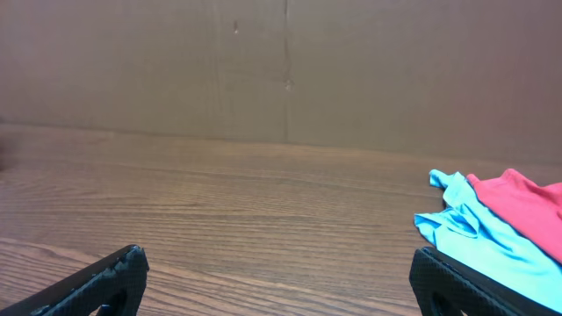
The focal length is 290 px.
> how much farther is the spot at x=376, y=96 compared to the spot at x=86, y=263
0.229 m.
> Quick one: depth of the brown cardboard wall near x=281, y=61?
0.566 m.
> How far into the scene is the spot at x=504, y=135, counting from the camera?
0.543 m.
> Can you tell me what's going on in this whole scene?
A wood-grain table stretches out in front of a plain brownish wall or panel, with light blue and red cloth lying on the right. Two dark gripper fingers reach in from the lower left and lower right, and they don't appear to be holding anything.
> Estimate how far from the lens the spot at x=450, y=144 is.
0.570 m.
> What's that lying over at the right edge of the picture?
It's some soft fabric, with a light blue piece in front of a red piece.
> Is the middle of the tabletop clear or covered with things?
The middle of the tabletop is clear.
